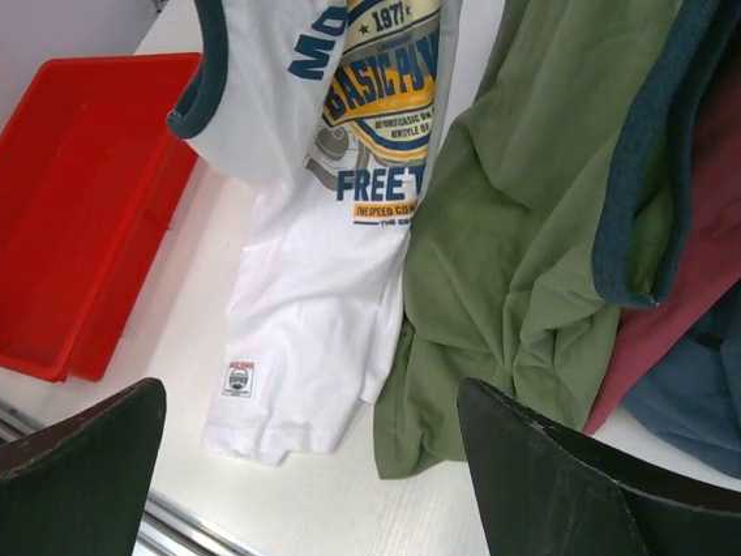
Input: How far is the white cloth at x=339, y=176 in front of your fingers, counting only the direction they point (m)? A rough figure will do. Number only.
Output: 0.31
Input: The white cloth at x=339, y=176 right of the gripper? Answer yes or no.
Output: yes
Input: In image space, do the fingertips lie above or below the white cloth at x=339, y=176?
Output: below
